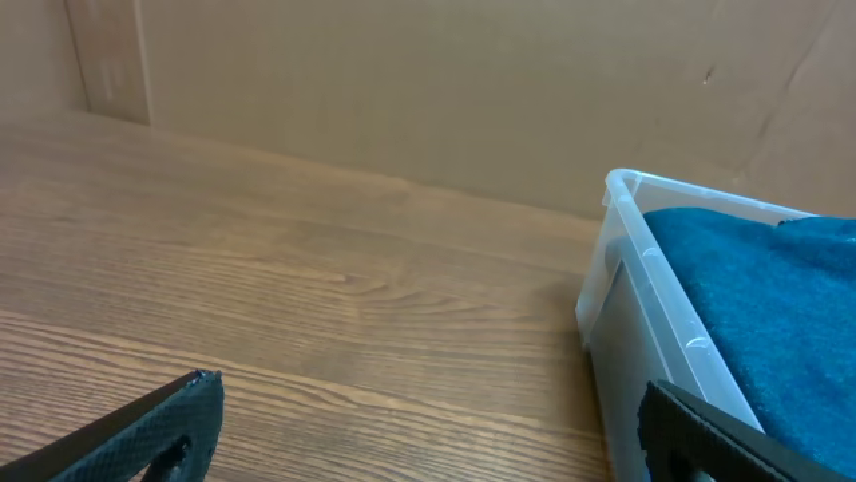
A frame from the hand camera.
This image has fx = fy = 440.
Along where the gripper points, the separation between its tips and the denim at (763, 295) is 14.9 cm.
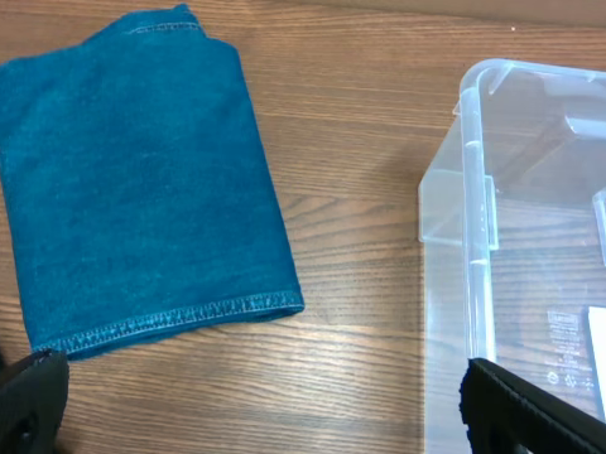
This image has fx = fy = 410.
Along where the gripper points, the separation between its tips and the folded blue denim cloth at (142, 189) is 24.3 cm.
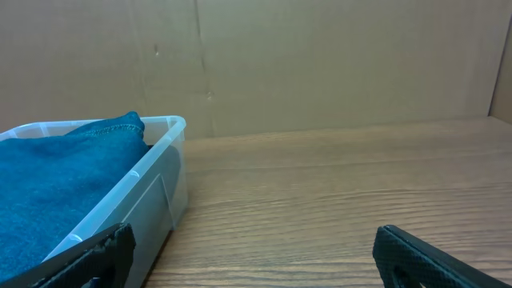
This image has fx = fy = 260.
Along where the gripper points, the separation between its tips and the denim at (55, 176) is 14.0 cm.
